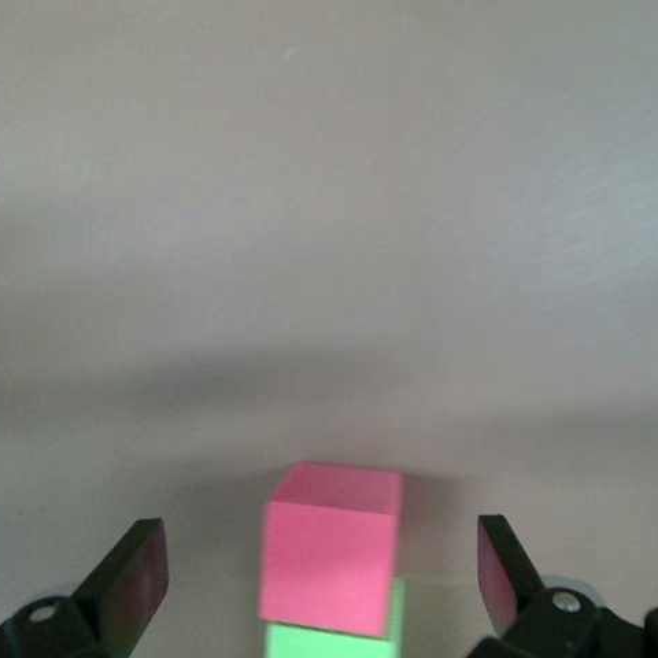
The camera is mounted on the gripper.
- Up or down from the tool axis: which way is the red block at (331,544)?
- down
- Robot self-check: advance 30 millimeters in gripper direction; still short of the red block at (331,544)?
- yep
